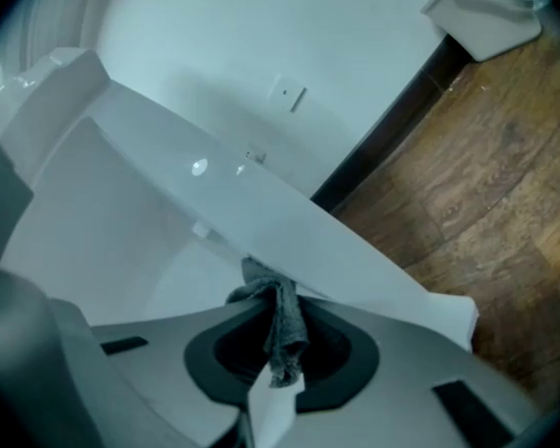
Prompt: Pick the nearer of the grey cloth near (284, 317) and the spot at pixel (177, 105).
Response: The grey cloth near (284, 317).

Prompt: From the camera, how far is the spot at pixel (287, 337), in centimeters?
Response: That's 8.2 centimetres.

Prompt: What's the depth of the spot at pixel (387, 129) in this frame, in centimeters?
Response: Approximately 33.7 centimetres.

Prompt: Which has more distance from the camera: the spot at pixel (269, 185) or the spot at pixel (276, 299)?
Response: The spot at pixel (276, 299) is the more distant one.

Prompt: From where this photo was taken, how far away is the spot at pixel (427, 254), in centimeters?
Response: The depth is 15.4 centimetres.

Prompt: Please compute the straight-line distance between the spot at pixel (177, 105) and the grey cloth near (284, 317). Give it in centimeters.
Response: About 85.6 centimetres, straight-line.

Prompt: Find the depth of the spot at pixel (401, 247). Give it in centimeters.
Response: It's 20.1 centimetres away.

